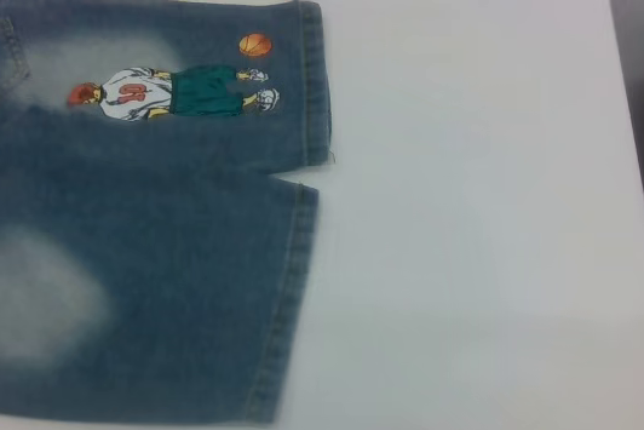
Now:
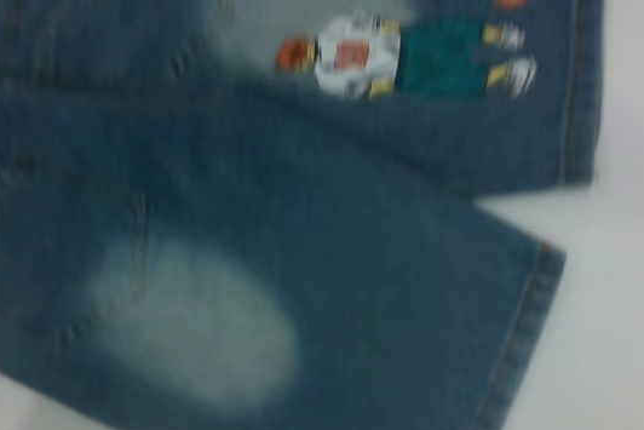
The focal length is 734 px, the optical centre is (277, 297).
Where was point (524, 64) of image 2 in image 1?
[270, 91]
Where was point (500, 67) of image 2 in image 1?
[252, 94]
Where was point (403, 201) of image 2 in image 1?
[188, 182]
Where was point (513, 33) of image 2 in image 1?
[259, 74]
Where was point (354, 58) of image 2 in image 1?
[134, 96]
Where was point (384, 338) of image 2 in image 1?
[184, 279]
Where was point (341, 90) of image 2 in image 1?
[125, 115]
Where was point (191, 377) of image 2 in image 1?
[2, 339]
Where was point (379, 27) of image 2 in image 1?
[154, 75]
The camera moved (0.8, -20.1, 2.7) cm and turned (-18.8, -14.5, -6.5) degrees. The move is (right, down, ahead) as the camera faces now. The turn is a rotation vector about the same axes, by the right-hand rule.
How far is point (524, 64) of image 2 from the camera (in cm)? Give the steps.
Same point in image 1: (270, 91)
Lens distortion: small
Corrected for the turn = (270, 91) rotated by (18.8, 14.5, 6.5) degrees = (521, -210)
Shift in y = -210 − 64 = -274 px
Pixels from centre = -210 − 297 = -507 px
Depth = (focal length × move down − pixels from centre × move ahead) / shift = (734 × (-20.1) − (-507) × 2.7) / (-274) = (-14753.4 − (-1368.9)) / (-274) = -13384.5 / (-274) = 48.8 cm
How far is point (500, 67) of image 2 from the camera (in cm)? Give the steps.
Same point in image 1: (252, 94)
Lens distortion: small
Corrected for the turn = (252, 94) rotated by (18.8, 14.5, 6.5) degrees = (498, -206)
Shift in y = -206 − 67 = -273 px
Pixels from centre = -206 − 297 = -503 px
Depth = (focal length × move down − pixels from centre × move ahead) / shift = (734 × (-20.1) − (-503) × 2.7) / (-273) = (-14753.4 − (-1358.1)) / (-273) = -13395.3 / (-273) = 49.1 cm
